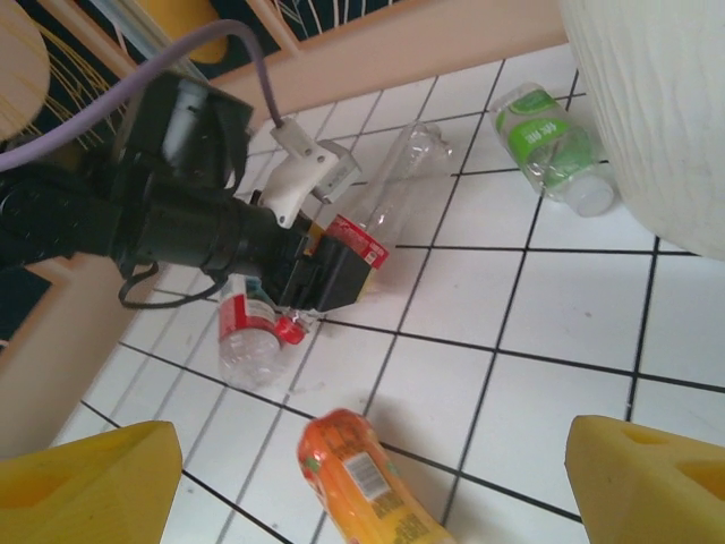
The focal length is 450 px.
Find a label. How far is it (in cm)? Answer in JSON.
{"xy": [351, 232], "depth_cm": 41.0}
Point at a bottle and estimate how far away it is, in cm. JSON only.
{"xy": [552, 150], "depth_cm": 38.6}
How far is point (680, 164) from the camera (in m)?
0.256
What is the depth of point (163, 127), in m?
0.271
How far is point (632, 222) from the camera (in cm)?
36.1
